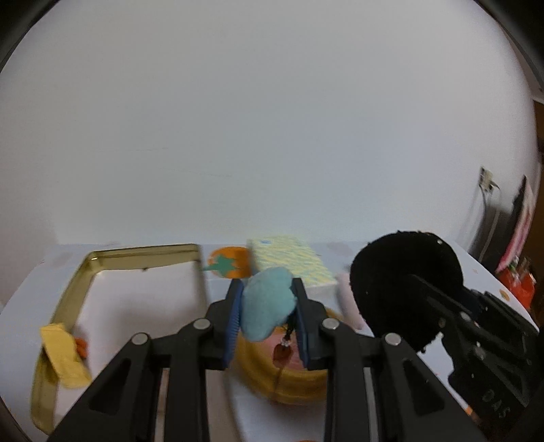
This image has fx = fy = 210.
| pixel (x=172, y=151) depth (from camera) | 11.2 inches. |
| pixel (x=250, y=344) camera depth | 6.1 inches. |
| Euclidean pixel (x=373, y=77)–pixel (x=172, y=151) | 15.0 inches. |
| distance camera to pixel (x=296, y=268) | 10.0 inches. |
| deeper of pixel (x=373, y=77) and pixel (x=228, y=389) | Pixel (x=373, y=77). |
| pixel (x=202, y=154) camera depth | 11.8 inches. |
